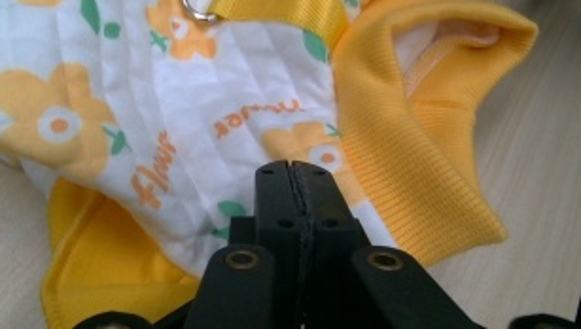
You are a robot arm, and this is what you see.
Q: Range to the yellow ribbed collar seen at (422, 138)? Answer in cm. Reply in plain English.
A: The yellow ribbed collar seen at (422, 138) lies at roughly 9.8 cm from the camera.
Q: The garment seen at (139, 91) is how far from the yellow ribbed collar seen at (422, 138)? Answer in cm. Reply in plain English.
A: The actual distance between the yellow ribbed collar seen at (422, 138) and the garment seen at (139, 91) is close to 6.9 cm.
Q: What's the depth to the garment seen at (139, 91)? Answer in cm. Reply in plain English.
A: From the lens, the garment seen at (139, 91) is about 9.9 cm away.
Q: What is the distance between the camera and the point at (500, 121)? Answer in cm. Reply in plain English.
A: From the viewpoint of this photo, the point at (500, 121) is 19.7 cm away.
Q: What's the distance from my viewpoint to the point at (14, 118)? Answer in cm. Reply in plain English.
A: The z-distance from the camera to the point at (14, 118) is 7.7 cm.
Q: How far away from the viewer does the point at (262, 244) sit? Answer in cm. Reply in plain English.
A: In camera coordinates, the point at (262, 244) has a depth of 7.7 cm.
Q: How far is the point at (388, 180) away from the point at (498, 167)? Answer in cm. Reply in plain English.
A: The segment joining the point at (388, 180) and the point at (498, 167) has a length of 10.5 cm.
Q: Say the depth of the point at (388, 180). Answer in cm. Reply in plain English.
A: Along the camera's viewing axis, the point at (388, 180) is 10.0 cm out.
